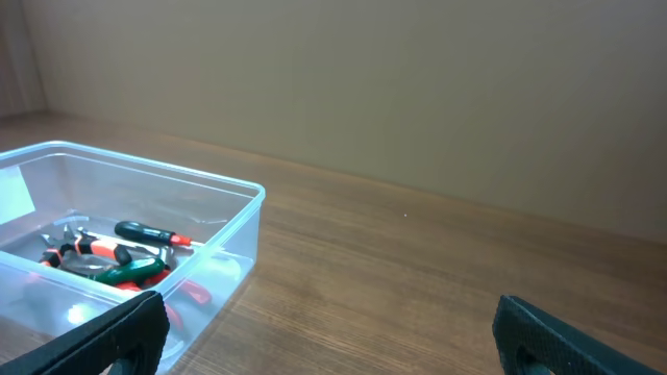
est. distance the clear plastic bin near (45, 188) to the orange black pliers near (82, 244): 4.9 in
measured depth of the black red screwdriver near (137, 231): 16.0 in
